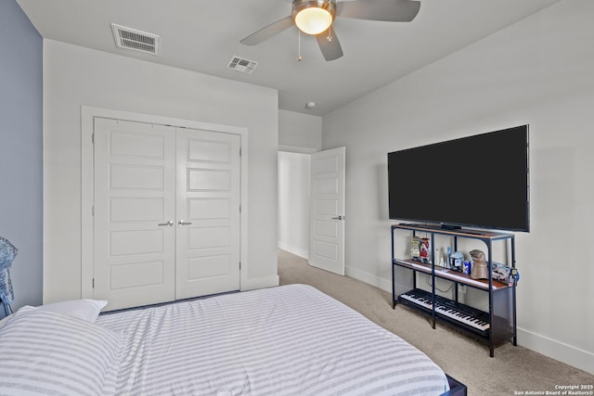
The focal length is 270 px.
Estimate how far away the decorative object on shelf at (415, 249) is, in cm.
302.1
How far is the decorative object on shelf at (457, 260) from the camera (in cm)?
259.4
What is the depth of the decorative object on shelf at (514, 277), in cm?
220.1
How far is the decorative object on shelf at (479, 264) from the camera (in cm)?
233.2
